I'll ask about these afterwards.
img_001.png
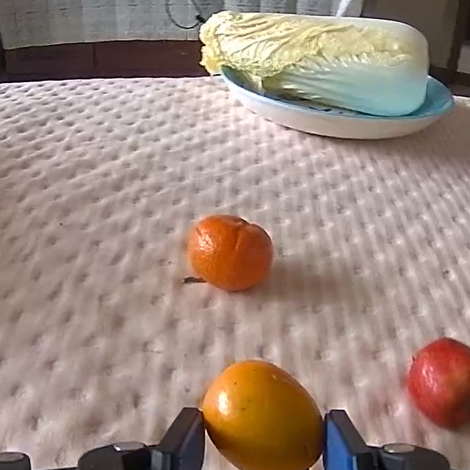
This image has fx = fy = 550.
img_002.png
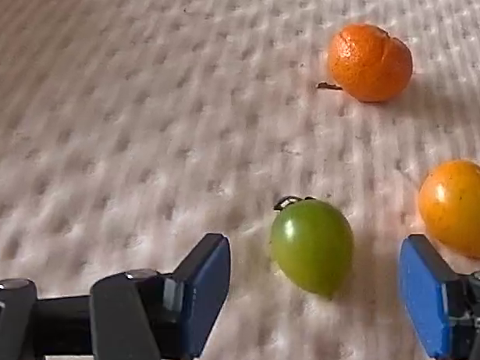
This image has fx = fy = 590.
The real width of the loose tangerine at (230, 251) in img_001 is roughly 4.2 cm.
